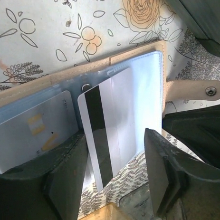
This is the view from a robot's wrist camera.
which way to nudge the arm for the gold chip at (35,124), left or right left
